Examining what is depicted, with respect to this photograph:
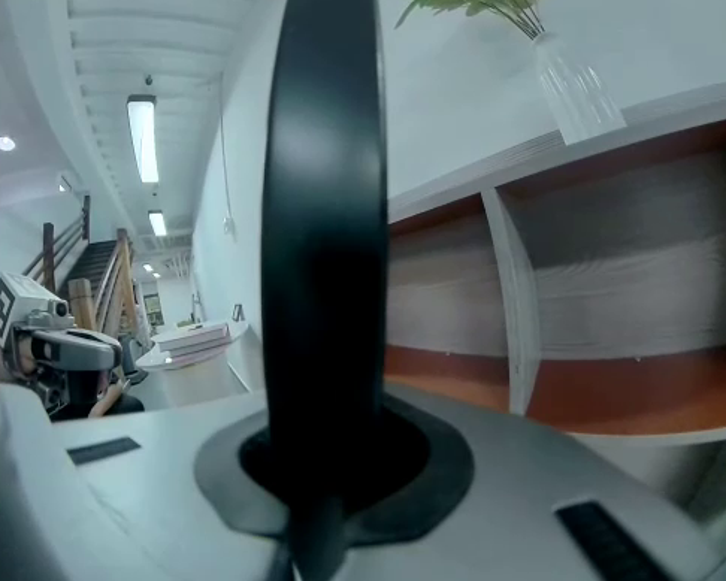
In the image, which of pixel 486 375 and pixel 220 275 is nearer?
pixel 486 375

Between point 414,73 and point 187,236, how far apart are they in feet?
15.54

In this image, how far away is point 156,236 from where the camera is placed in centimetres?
312.0

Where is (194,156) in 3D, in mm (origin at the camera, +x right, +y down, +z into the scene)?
(-1910, -1505, 1878)

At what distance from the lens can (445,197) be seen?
0.18 metres

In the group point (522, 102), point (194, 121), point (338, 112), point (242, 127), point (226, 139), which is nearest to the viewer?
point (338, 112)

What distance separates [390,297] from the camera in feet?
1.39

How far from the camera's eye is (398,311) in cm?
41.6

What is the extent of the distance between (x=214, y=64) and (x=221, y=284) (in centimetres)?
178.0

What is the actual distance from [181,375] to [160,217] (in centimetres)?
314.8

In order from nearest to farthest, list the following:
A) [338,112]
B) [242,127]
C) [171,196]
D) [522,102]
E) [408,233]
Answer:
[338,112]
[522,102]
[408,233]
[242,127]
[171,196]

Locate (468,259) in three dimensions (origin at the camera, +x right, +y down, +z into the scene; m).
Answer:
(0.149, -0.041, 0.305)

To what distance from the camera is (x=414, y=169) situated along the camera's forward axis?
1.066 ft

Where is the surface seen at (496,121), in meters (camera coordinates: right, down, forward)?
(0.178, -0.208, 0.223)

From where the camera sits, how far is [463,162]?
10.56 inches

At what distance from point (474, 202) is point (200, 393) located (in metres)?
1.02

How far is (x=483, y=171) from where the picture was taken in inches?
9.73

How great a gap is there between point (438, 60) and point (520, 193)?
10.07 inches

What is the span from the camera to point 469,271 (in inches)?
12.14

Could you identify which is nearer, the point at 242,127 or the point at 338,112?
the point at 338,112

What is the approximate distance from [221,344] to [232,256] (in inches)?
28.71

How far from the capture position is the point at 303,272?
5.1cm

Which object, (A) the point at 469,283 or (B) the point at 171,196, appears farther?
(B) the point at 171,196
